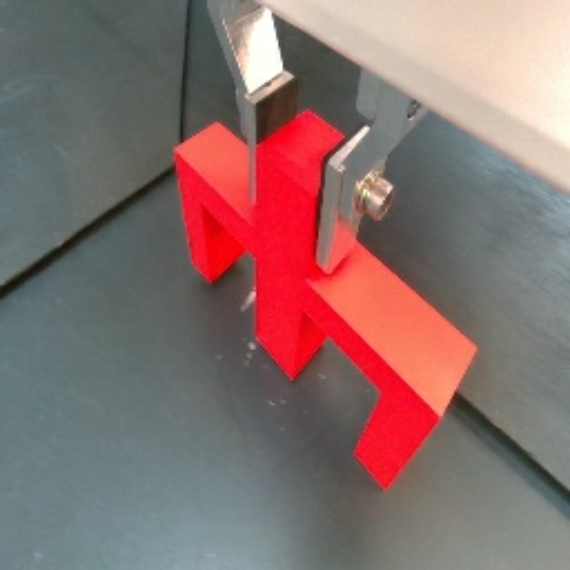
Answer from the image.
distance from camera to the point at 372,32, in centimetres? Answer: The depth is 6.9 cm.
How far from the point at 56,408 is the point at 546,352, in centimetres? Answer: 25.7 cm or so.
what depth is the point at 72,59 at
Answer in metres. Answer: 0.250 m.
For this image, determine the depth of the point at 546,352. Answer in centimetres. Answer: About 17.0 cm from the camera.
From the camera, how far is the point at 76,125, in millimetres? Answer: About 251 mm from the camera.
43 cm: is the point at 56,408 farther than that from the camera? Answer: no
